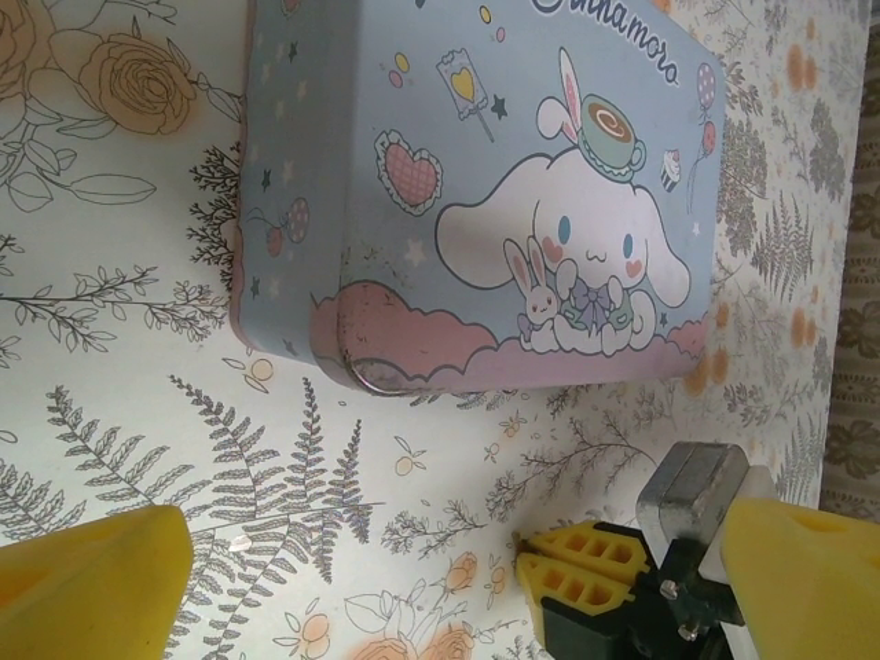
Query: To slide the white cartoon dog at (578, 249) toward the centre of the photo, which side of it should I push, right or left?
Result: right
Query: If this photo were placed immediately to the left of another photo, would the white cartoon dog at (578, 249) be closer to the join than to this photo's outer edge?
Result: yes
